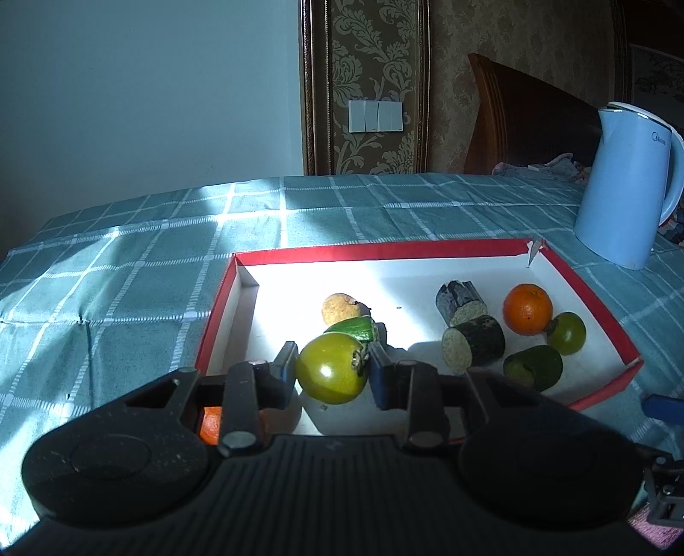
Could you estimate how far the point at x=476, y=212 is from the camera in inches? No need to be exact. Answer in JSON.
Answer:
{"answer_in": 18}
how far away is the point at x=539, y=256 from the camera in this shot
I need it in inches. No need to be exact. Answer in JSON.
Answer:
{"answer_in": 12}
Tell which is farther away: the point at x=545, y=356 or the point at x=454, y=127. Answer in JSON.
Answer:
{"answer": "point at x=454, y=127"}
Which sits closer to the camera, the point at x=351, y=223 or the point at x=381, y=95, in this frame? Answer in JSON.
Answer:
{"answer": "point at x=351, y=223"}
In the actual world, the point at x=539, y=256 is how far from the point at x=545, y=356 in inches? No need to be exact. Answer in JSON.
Answer:
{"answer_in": 7}
Guess how far the point at x=241, y=245 is from the lens. I need it in inches. No need to be exact. Answer in JSON.
Answer:
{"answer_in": 14}
Estimate how far the point at x=351, y=223 lies from the point at x=476, y=212 in the physical scene. I need it in inches. No need to be exact. Answer in JSON.
Answer:
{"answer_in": 8}
Compute the norm of the vector from the point at x=381, y=95 to the point at x=454, y=127. I need it in inches. No need to be exact. Answer in JSON.
Answer:
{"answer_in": 14}
